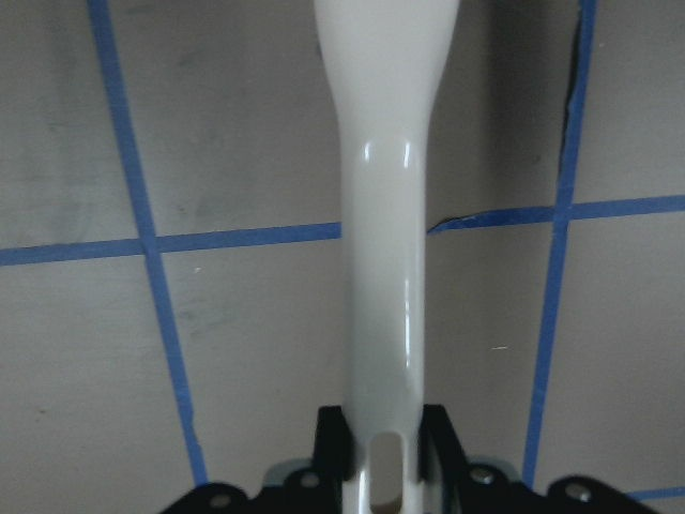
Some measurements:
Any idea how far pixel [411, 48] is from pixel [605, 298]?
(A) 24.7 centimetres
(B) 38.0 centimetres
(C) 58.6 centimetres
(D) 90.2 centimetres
(A) 24.7 centimetres
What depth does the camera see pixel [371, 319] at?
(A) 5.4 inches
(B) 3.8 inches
(A) 5.4 inches
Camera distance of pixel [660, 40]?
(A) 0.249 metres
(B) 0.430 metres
(A) 0.249 metres
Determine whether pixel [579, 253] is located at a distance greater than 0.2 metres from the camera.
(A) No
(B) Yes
(B) Yes
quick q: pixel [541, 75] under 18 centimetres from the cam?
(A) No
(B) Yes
(A) No
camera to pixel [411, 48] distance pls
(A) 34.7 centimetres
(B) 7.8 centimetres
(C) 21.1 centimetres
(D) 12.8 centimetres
(D) 12.8 centimetres
